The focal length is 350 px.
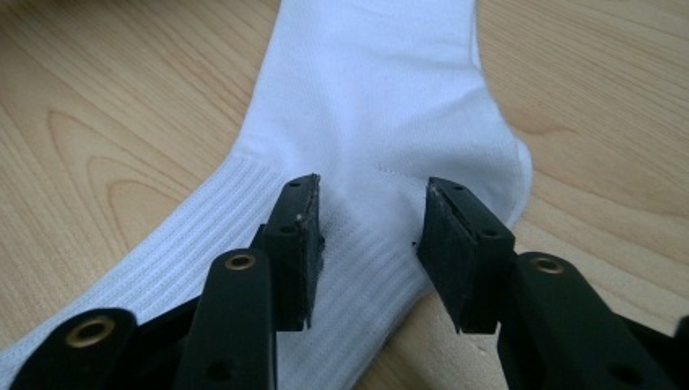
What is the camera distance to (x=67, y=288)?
10.5 cm

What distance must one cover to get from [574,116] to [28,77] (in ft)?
0.722

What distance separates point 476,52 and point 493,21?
0.027 metres

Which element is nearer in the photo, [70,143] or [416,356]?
[416,356]

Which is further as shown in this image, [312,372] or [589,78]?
[589,78]

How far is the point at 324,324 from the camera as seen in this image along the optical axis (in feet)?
0.282

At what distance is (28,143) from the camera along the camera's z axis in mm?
129

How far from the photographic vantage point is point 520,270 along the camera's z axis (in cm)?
6.4

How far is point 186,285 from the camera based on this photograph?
9.3cm

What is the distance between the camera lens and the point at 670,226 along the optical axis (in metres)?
0.115

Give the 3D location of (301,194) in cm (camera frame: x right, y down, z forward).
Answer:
(-1.0, 0.0, 8.5)

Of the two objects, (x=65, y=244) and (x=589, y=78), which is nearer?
(x=65, y=244)

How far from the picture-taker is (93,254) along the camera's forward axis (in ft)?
0.360

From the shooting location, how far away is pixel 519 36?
158 millimetres

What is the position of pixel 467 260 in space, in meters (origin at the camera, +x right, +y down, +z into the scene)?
(0.024, 0.013, 0.070)

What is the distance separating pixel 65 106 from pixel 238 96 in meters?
0.067

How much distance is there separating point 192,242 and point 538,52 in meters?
0.158

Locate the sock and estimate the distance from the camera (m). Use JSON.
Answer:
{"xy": [382, 98], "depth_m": 0.124}
